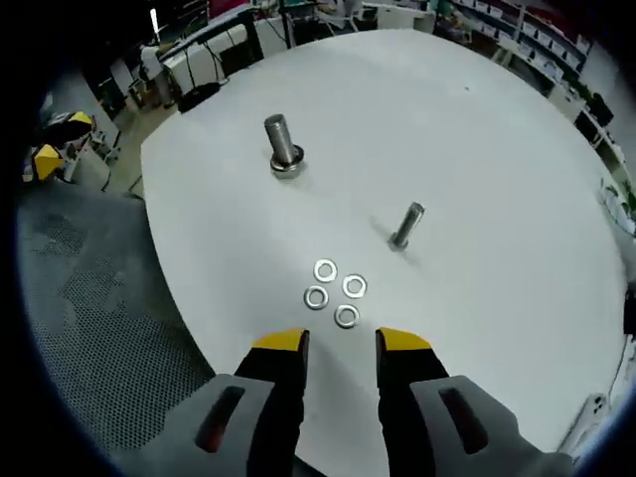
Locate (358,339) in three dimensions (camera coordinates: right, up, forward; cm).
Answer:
(1.9, -7.7, 14.6)

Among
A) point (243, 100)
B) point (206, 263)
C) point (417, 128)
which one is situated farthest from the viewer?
point (243, 100)

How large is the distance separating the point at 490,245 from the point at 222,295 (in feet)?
0.848

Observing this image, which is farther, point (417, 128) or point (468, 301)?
point (417, 128)

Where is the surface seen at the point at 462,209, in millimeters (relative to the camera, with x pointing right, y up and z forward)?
(130, 29, 183)

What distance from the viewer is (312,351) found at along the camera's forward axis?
0.145 metres

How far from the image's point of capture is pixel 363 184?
200mm

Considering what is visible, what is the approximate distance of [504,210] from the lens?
0.590 feet

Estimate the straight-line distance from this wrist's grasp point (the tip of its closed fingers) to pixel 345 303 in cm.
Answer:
3.1

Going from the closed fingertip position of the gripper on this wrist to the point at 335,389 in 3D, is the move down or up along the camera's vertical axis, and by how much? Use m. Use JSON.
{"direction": "down", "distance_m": 0.060}

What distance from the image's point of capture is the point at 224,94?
1.073 ft

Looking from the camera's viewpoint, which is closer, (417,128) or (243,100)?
(417,128)

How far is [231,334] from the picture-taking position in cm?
15.2

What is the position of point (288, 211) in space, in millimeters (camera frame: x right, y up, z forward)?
(-42, 25, 194)

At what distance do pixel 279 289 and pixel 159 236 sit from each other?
18.3 cm

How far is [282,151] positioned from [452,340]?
0.225 meters

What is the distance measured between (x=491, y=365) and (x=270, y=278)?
216 millimetres

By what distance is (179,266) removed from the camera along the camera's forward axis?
7.06 inches

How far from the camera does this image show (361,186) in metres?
0.199

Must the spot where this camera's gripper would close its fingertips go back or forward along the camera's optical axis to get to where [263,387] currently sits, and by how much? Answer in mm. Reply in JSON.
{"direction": "back", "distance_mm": 70}

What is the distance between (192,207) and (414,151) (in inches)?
10.59

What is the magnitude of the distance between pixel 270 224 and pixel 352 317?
0.361 feet

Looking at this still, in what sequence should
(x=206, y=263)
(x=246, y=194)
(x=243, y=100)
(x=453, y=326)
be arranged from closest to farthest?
(x=453, y=326), (x=206, y=263), (x=246, y=194), (x=243, y=100)

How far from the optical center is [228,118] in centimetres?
27.7

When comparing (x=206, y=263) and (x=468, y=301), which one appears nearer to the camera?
(x=468, y=301)

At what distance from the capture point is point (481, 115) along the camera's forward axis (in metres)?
0.251

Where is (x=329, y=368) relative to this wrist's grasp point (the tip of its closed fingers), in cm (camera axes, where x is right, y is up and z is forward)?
(-1.5, -4.4, 1.1)
